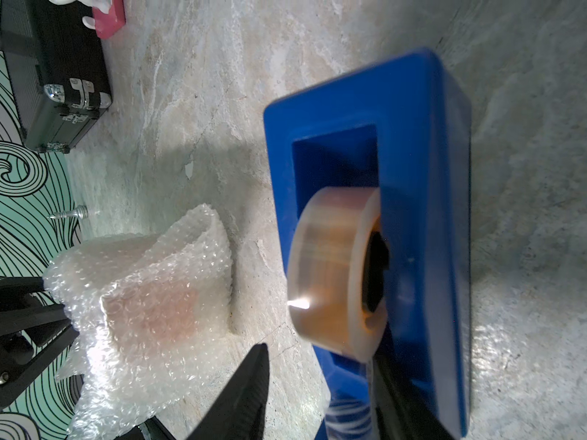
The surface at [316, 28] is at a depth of 14.7 cm.
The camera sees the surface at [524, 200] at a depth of 9.5 cm.
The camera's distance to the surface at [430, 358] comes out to 7.0 cm.
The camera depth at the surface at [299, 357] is 19.6 cm.
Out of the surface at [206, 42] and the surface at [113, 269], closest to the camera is the surface at [113, 269].
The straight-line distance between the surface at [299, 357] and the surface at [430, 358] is 14.4 cm.
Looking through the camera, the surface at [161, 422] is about 46.8 cm away.
